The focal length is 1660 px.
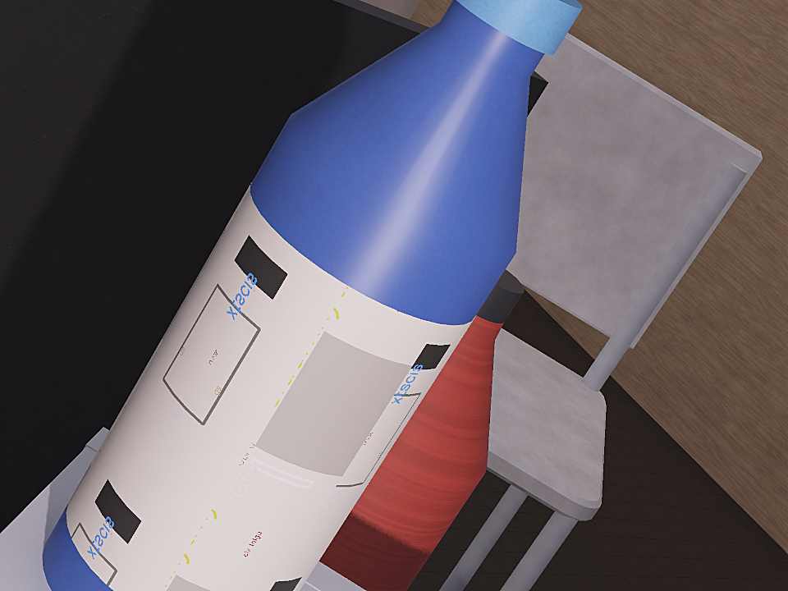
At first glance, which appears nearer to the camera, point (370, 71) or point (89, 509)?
point (370, 71)

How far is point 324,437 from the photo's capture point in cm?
41.0

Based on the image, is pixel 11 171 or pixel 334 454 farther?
pixel 11 171

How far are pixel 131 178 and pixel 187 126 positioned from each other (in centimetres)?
3.8

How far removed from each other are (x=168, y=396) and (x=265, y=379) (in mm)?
30

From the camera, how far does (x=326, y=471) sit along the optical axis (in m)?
0.42

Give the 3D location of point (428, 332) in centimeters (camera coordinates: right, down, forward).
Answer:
(0.9, 0.9, 40.5)

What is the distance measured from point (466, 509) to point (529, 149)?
35.11 inches

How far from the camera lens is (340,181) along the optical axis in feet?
1.28

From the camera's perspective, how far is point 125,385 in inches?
35.82

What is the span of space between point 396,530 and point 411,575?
37 mm

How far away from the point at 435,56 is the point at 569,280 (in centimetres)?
185.4

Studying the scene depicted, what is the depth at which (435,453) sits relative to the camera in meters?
0.70

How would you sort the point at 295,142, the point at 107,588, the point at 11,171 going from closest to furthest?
the point at 295,142
the point at 107,588
the point at 11,171

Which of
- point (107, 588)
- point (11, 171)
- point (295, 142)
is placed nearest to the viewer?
point (295, 142)

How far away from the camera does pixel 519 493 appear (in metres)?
2.32

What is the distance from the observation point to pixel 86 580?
431 millimetres

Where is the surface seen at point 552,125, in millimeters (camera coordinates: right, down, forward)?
(208, -223, 2181)

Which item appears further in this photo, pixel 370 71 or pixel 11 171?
pixel 11 171

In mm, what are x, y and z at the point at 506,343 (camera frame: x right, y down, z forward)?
(152, 65, 2238)

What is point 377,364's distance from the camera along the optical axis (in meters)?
0.40

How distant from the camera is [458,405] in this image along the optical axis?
0.70 metres
